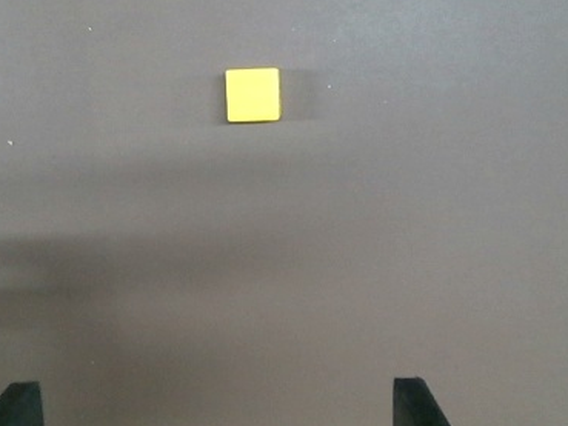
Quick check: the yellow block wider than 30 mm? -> Yes
